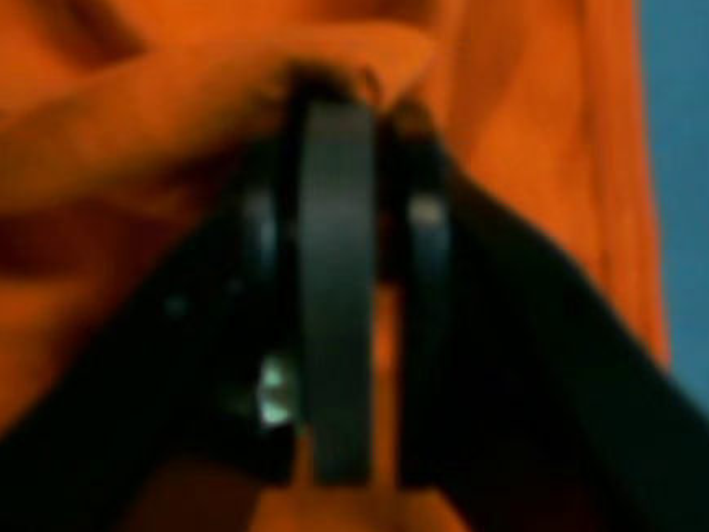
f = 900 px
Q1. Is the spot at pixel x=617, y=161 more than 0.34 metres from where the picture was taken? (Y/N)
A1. N.

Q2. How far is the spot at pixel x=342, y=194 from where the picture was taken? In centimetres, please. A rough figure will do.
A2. 9 centimetres.

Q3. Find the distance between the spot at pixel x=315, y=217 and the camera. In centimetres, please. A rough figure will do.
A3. 9 centimetres.

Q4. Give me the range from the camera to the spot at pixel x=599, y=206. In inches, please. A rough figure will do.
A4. 6 inches.

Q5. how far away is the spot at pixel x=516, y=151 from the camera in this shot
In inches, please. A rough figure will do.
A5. 6 inches.

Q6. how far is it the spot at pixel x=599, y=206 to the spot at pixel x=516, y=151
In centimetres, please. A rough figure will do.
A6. 2 centimetres.

